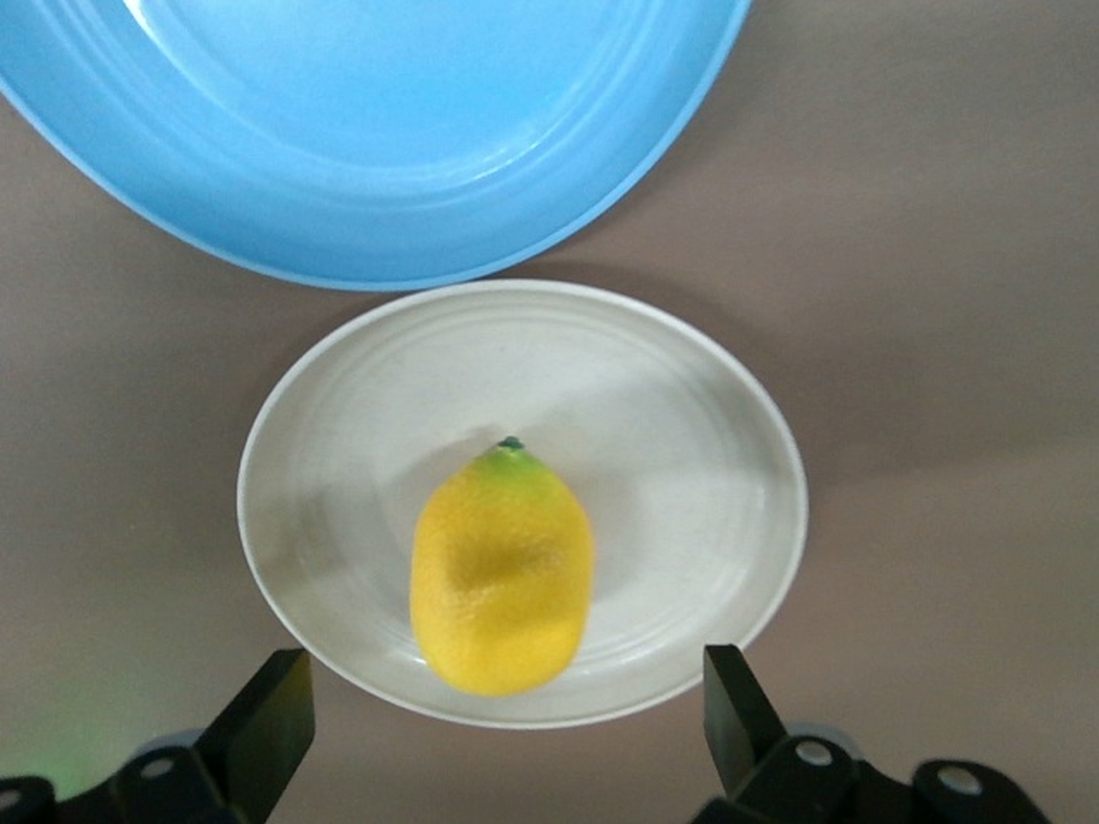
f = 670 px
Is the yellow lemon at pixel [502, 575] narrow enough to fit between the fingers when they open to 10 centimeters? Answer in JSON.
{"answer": true}
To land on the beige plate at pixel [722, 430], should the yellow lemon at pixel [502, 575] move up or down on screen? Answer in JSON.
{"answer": "up"}
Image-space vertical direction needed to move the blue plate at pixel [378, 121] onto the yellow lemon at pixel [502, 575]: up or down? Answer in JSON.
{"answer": "down"}
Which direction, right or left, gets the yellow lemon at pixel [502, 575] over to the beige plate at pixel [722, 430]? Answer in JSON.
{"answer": "right"}
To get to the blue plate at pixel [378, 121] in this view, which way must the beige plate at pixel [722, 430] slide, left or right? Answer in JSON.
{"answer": "left"}
